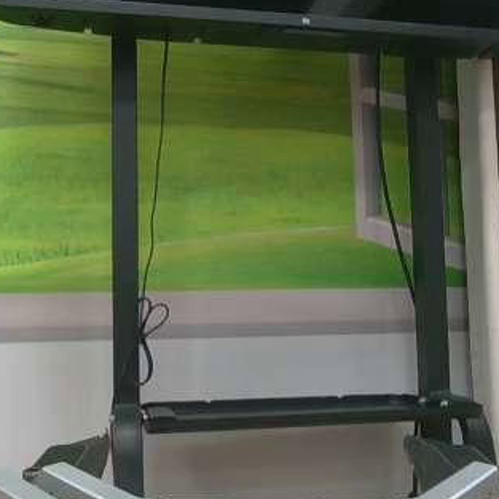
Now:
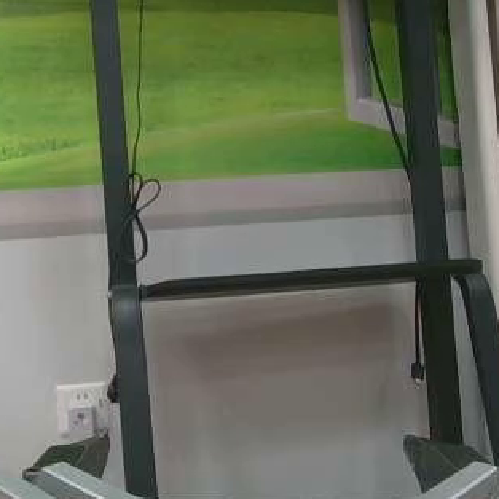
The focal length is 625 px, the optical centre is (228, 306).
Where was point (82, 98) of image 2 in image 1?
[98, 206]
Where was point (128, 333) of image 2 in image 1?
[129, 463]
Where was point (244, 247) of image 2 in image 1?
[248, 360]
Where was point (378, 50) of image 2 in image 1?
[389, 171]
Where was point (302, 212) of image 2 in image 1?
[306, 327]
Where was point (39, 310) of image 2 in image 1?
[40, 413]
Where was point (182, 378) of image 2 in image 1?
[179, 488]
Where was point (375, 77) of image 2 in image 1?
[385, 197]
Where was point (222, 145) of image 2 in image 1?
[231, 258]
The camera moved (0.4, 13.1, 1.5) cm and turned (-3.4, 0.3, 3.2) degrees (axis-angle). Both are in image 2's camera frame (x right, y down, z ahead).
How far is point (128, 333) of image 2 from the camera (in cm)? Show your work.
Match in image 1: (129, 463)
Lens distortion: small
Corrected for the turn = (129, 463) rotated by (3.4, -0.3, -3.2) degrees = (135, 430)
Parallax in y = 430 - 333 = 97 px
Pixels from centre = 430 - 306 = 124 px
Depth = (focal length * move down - pixels from centre * move ahead) / parallax = (625 * 13.1 - 124 * 1.5) / 97 = (8187.5 - 186) / 97 = 8001.5 / 97 = 82.5 cm
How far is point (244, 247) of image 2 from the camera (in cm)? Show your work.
Match in image 1: (248, 360)
Lens distortion: small
Corrected for the turn = (248, 360) rotated by (3.4, -0.3, -3.2) degrees = (247, 322)
Parallax in y = 322 - 247 = 75 px
Pixels from centre = 322 - 306 = 16 px
Depth = (focal length * move down - pixels from centre * move ahead) / parallax = (625 * 13.1 - 16 * 1.5) / 75 = (8187.5 - 24) / 75 = 8163.5 / 75 = 108.8 cm
